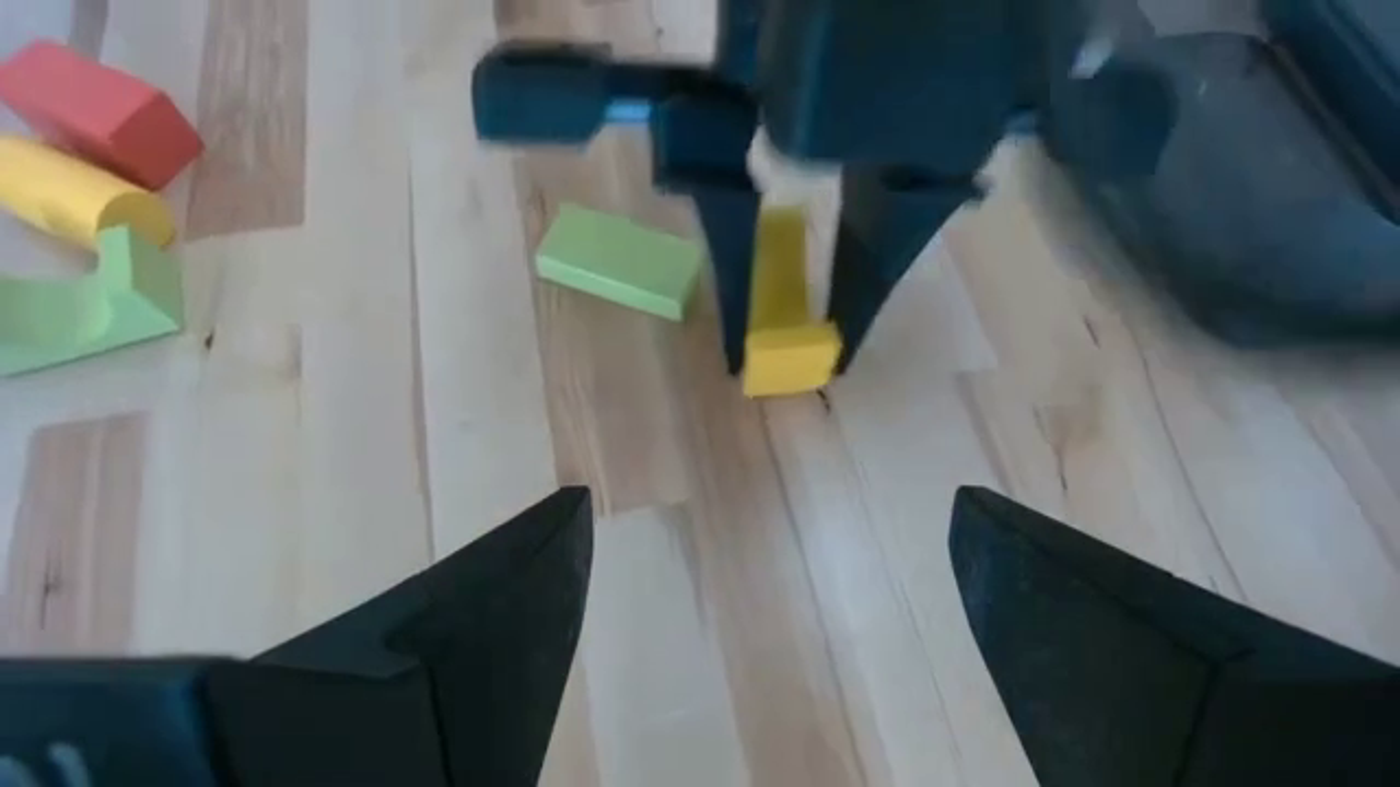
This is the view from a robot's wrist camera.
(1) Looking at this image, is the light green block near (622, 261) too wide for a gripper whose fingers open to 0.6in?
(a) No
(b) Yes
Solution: b
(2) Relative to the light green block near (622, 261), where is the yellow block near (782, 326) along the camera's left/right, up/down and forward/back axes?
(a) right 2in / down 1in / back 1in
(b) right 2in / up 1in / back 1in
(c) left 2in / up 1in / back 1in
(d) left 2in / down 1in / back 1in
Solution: a
